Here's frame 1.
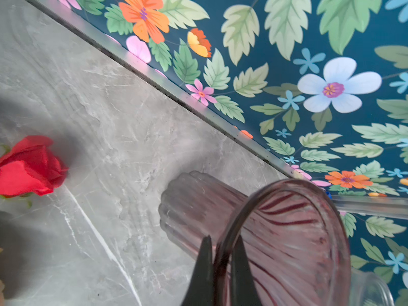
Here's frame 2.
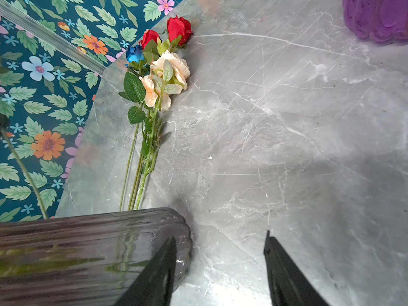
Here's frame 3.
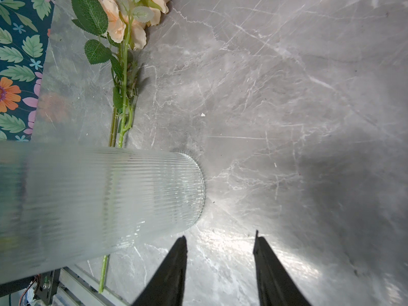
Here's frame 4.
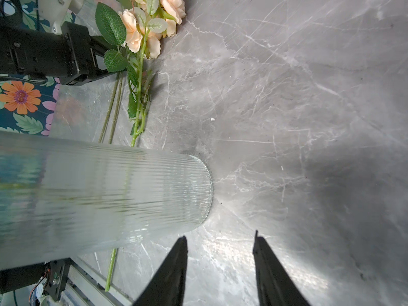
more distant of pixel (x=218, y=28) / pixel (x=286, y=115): pixel (x=218, y=28)
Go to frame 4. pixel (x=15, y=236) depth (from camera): 101 mm
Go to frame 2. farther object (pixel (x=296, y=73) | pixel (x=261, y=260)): pixel (x=296, y=73)
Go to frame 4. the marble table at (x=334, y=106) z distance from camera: 136 mm
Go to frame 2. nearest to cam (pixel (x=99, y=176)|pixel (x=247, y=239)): pixel (x=247, y=239)
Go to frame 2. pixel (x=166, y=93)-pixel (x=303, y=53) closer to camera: pixel (x=303, y=53)
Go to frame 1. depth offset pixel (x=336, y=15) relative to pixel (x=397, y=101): -39 mm
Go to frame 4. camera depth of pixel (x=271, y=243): 153 mm
